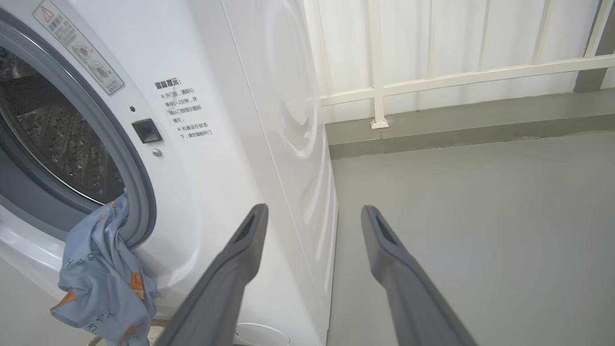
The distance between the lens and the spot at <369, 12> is seven hundred one millimetres.
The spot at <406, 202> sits six hundred fifty-five millimetres from the camera.
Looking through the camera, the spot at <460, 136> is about seven hundred ninety-one millimetres away.
